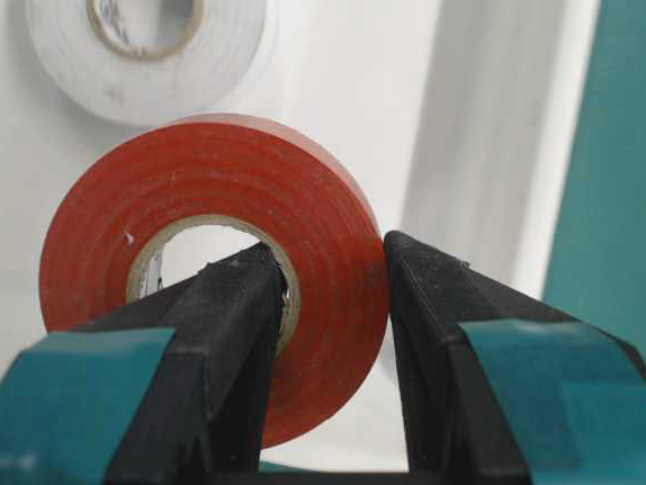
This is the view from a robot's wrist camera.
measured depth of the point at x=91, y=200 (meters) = 0.130
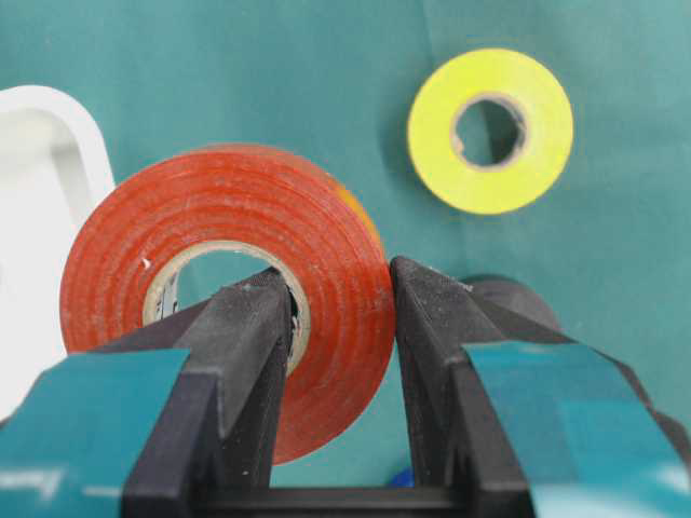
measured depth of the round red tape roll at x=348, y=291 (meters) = 0.141
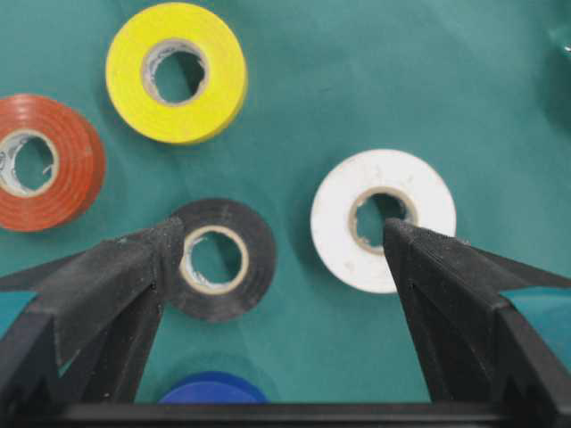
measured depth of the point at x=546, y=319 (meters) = 0.091
